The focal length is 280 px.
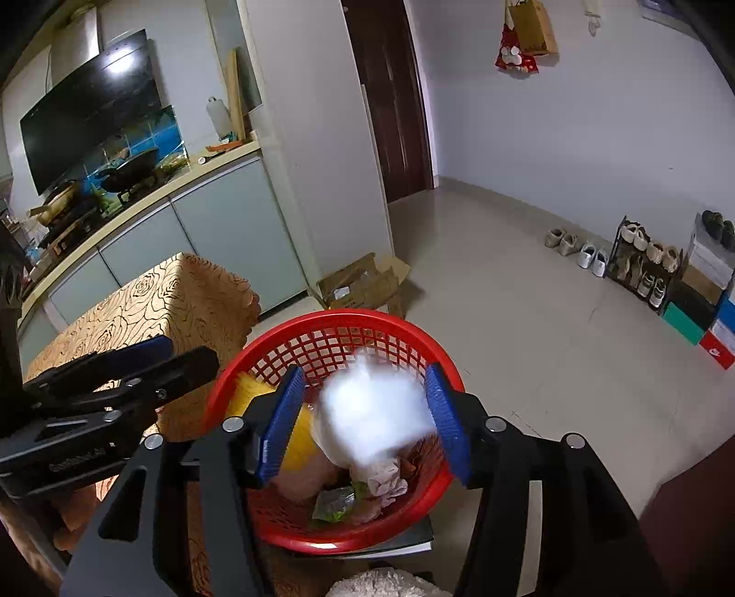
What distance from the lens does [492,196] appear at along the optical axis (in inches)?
69.72

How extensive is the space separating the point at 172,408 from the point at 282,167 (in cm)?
75.7

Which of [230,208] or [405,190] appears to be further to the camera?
[405,190]

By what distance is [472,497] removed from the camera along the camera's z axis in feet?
1.96

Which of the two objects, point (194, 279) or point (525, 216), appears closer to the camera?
point (194, 279)

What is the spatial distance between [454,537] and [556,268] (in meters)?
1.26

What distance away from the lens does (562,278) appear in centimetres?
112.8

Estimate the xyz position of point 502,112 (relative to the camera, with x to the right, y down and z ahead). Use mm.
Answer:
(842, -1160, 1297)

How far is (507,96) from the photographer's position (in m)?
1.19

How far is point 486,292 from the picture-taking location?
1170mm

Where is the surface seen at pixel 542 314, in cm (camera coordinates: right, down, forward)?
(73.7, 5.2, 101.0)

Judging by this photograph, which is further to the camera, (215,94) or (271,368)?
(215,94)

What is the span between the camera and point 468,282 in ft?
4.07

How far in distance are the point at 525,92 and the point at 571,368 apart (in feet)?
4.79

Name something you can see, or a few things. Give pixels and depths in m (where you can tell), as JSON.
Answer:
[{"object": "white crumpled paper", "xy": [374, 413]}, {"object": "green wrapper", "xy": [337, 503], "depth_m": 0.185}]

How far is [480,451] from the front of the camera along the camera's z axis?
7.0cm

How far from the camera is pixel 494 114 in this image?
135.1 centimetres

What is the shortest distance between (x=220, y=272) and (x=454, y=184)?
1.99m
